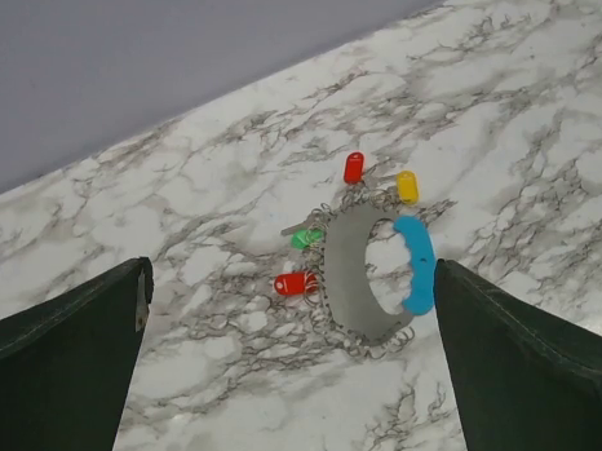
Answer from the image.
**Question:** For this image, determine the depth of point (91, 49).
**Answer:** About 61.2 cm

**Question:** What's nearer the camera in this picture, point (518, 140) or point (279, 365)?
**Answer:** Point (279, 365)

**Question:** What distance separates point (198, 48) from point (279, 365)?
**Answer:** About 42.7 cm

